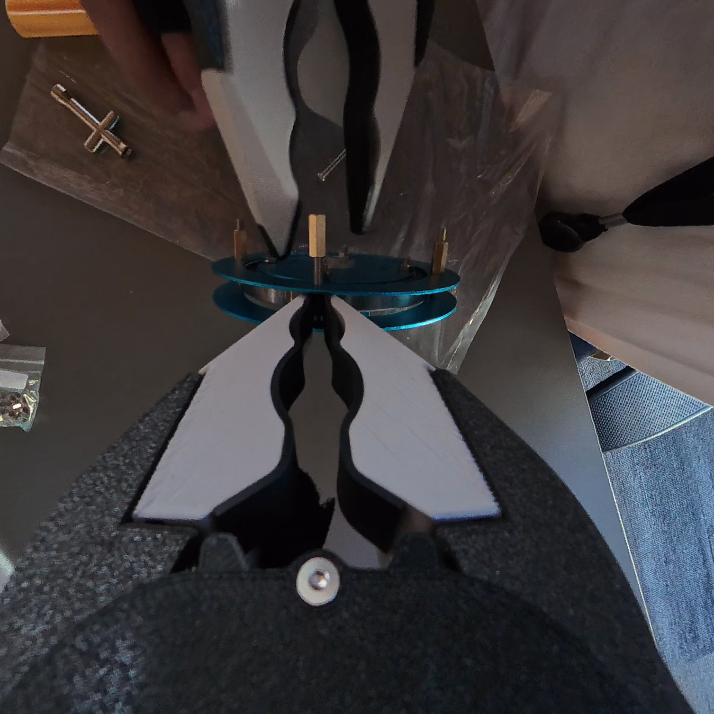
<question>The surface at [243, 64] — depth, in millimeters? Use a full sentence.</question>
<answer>Along the camera's viewing axis, the surface at [243, 64] is 99 millimetres out.</answer>
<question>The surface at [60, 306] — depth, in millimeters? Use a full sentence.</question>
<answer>Along the camera's viewing axis, the surface at [60, 306] is 223 millimetres out.</answer>
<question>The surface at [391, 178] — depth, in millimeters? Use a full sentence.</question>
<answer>Along the camera's viewing axis, the surface at [391, 178] is 240 millimetres out.</answer>
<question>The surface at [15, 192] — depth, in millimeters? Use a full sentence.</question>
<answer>Along the camera's viewing axis, the surface at [15, 192] is 201 millimetres out.</answer>
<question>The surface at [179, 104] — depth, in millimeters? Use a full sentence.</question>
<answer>Along the camera's viewing axis, the surface at [179, 104] is 135 millimetres out.</answer>
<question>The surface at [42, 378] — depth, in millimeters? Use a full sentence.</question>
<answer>Along the camera's viewing axis, the surface at [42, 378] is 232 millimetres out.</answer>
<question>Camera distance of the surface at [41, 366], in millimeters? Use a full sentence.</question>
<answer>The estimated depth of the surface at [41, 366] from the camera is 229 millimetres.</answer>
